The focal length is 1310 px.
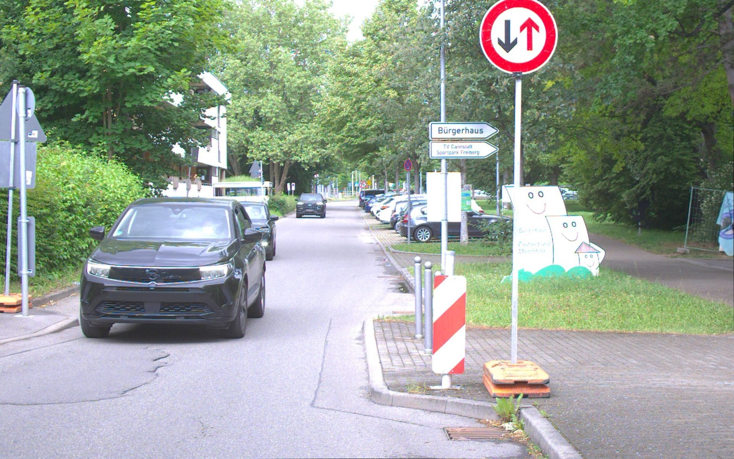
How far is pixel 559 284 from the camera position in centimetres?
2230

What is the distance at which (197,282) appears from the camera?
1473 centimetres

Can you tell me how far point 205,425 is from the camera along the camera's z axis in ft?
30.0

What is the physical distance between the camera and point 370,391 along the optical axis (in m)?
10.8

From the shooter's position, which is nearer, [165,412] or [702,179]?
[165,412]

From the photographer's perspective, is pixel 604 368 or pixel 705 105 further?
pixel 705 105

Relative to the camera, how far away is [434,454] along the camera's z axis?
8151 mm

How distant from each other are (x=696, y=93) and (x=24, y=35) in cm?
2039

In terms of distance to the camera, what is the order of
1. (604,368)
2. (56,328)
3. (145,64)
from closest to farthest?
(604,368) → (56,328) → (145,64)

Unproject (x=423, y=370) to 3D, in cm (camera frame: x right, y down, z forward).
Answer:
(54, 133, 1202)

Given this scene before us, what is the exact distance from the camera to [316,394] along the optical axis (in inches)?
416

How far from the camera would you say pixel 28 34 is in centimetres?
3171

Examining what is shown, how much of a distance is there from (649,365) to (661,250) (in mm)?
28175

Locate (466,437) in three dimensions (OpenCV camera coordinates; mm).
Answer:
(693, 1434, 8903)

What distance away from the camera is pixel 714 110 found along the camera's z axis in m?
39.4

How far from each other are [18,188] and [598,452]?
11.0m

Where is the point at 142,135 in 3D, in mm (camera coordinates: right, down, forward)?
(-5713, -2270, 33611)

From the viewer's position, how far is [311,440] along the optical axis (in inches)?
338

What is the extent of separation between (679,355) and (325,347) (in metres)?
3.79

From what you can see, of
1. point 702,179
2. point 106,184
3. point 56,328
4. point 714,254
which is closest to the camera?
point 56,328

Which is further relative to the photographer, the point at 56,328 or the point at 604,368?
the point at 56,328

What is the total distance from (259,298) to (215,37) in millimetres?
18355

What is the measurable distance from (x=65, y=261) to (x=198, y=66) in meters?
12.6
